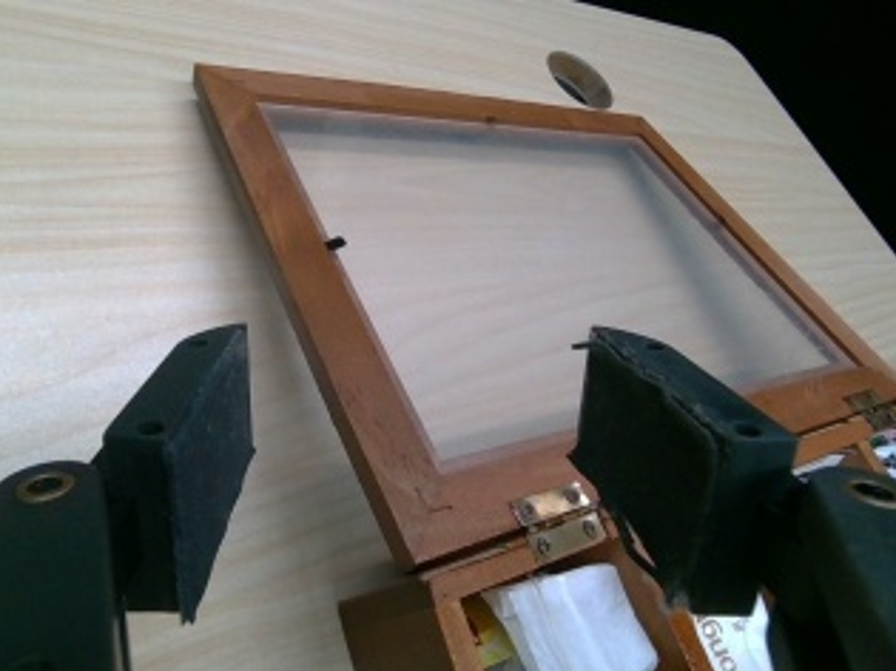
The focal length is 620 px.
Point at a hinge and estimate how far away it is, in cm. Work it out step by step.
Pixel: (556, 513)
Edges: (548, 493), (571, 551)
Span in pixels = √((571 - 548)² + (551 - 493)²) = 62 px
Physical span ≈ 1.5 cm
Depth = focal length × physical span / span in pixels = 620 × 1.5 / 62 = 15.0 cm
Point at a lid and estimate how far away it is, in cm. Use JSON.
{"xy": [482, 223], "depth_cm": 27.5}
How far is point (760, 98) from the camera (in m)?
0.50
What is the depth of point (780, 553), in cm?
6.9
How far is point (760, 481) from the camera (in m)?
0.07
